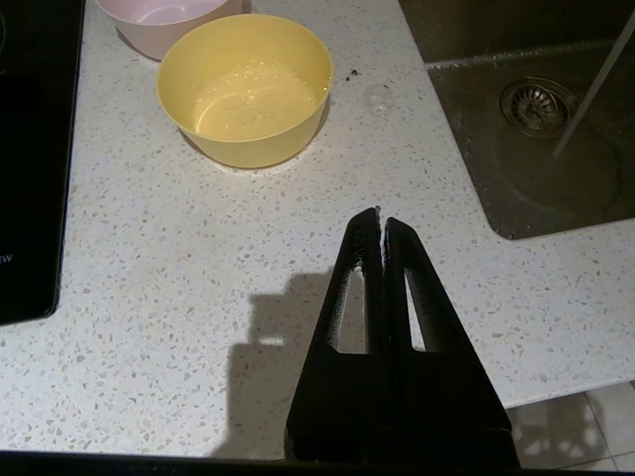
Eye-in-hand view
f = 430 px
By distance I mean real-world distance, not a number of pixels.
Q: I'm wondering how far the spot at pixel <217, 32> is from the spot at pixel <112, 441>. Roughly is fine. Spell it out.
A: Twenty-eight centimetres.
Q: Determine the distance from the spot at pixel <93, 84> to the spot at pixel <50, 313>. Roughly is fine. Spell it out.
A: Nineteen centimetres.
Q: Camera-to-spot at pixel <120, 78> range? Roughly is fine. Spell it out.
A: Thirty-six centimetres.
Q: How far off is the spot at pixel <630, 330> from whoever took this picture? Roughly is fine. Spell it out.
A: Twenty-six centimetres.
